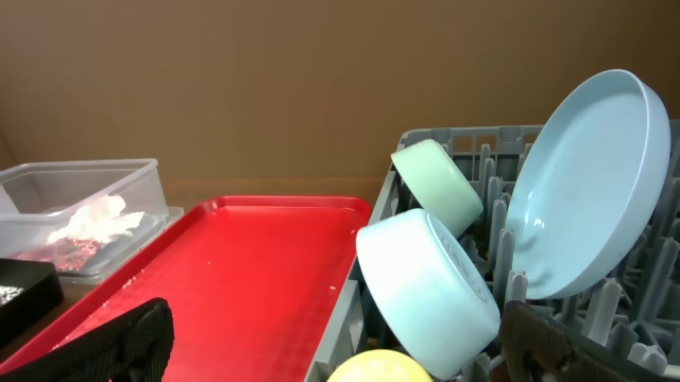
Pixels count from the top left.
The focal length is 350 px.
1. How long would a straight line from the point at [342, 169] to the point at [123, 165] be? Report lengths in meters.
A string stretched from the point at [342, 169] to the point at [123, 165] would measure 0.369 m.
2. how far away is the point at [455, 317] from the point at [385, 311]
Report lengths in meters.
Between the point at [385, 311] and the point at [455, 317], the distance is 0.040 m.
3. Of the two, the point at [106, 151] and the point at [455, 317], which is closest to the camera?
Of the point at [106, 151] and the point at [455, 317], the shallower in depth is the point at [455, 317].
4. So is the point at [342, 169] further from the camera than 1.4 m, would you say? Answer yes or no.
No
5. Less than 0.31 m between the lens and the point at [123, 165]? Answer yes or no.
No
